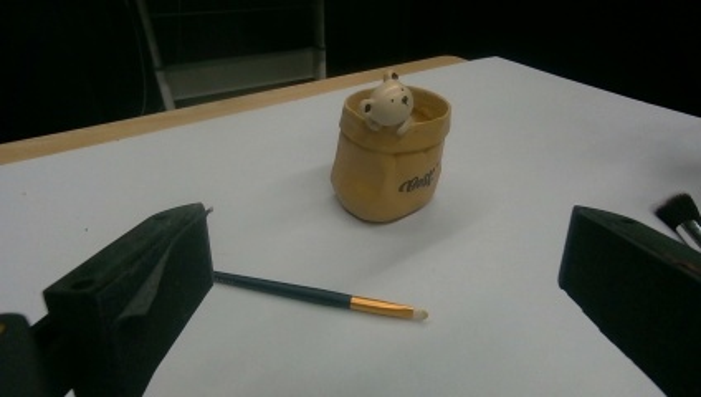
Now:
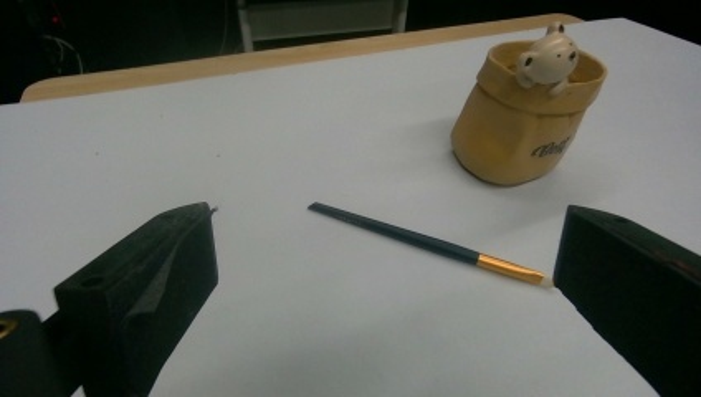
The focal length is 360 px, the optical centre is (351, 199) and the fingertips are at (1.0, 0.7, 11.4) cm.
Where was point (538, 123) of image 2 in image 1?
[395, 161]
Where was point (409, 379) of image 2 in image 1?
out of view
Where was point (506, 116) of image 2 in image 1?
[367, 158]
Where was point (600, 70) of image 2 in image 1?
[446, 107]
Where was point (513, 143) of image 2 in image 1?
[378, 182]
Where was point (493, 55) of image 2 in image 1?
[347, 103]
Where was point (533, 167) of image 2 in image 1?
[405, 202]
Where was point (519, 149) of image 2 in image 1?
[385, 187]
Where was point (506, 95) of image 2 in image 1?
[362, 138]
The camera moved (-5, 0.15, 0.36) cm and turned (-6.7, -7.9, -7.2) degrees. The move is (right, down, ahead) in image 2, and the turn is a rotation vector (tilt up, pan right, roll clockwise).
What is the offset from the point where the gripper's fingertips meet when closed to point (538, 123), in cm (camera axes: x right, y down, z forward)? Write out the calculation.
In image 1: (395, 161)
Lens distortion: small
Without the rotation = (395, 161) rotated by (6.7, 7.9, 7.2) degrees = (455, 125)
Disparity in x = 455 − 538 = -83 px
Pixels from centre = 455 − 351 = 104 px
Depth = (focal length × move right − pixels from centre × move ahead) / disparity = (360 × (-5) − 104 × 0.36) / (-83) = (-1800 − 37.44) / (-83) = -1837.44 / (-83) = 22.1 cm
Right of the camera = (x − centre x) × depth / focal length = (538 − 351) × 22.1 / 360 = 11.5 cm
Down from the camera = (y − centre y) × depth / focal length = (123 − 199) × 22.1 / 360 = -4.7 cm
Offset = (right, down, depth) − fingertips = (11.5, -4.7, 22.1) − (1.0, 0.7, 11.4) = (10.5, -5.4, 10.7) cm
Between the fingers? no
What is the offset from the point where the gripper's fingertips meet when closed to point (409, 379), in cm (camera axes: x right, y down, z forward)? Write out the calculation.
In image 1: out of view, so can't triangulate
Depth by eye ≈ 16.0 cm
Right of the camera = (x − centre x) × depth / focal length = (409 − 351) × 16.0 / 360 = 2.6 cm
Down from the camera = (y − centre y) × depth / focal length = (379 − 199) × 16.0 / 360 = 8.0 cm
Offset = (right, down, depth) − fingertips = (2.6, 8.0, 16.0) − (1.0, 0.7, 11.4) = (1.6, 7.3, 4.6) cm
Between the fingers? no
